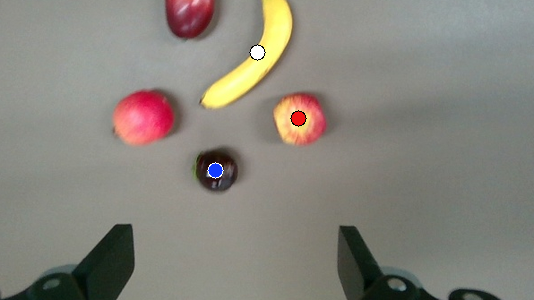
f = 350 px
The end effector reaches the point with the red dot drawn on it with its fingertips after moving 63mm to the right, 29mm up and 285mm forward.
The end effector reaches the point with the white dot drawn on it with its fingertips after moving 10mm to the right, 115mm up and 308mm forward.
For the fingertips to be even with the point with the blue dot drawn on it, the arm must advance 307mm.
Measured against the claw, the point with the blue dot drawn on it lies left.
